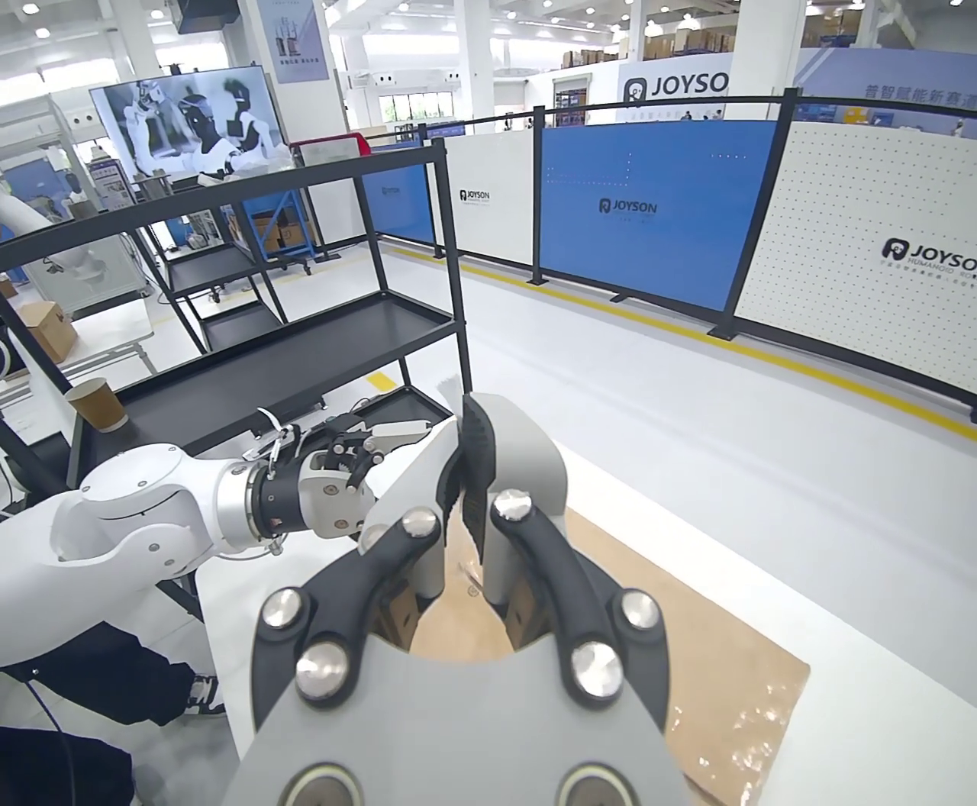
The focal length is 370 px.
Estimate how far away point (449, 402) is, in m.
1.681
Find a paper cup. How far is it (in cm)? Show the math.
Location: (97, 404)
Opposite edges: (81, 383), (112, 429)
Size in the image = sqrt((112 - 81)^2 + (429 - 383)^2) = 55 px
Physical size: about 9.6 cm
Distance = focal length * physical size / size in the image = 370 * 9.6 / 55 = 64.6 cm
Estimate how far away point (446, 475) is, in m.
0.104
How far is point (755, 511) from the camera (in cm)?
118.2
